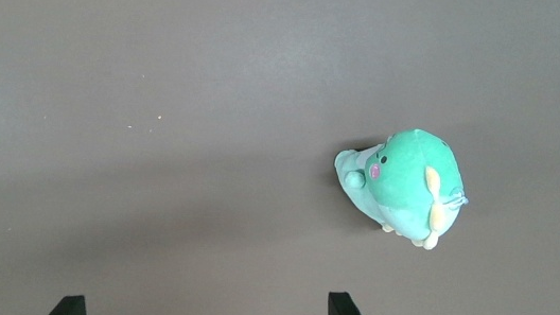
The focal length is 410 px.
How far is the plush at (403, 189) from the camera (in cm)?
45.7
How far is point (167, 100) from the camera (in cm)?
58.7
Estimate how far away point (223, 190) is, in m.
0.601
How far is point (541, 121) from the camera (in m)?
0.580
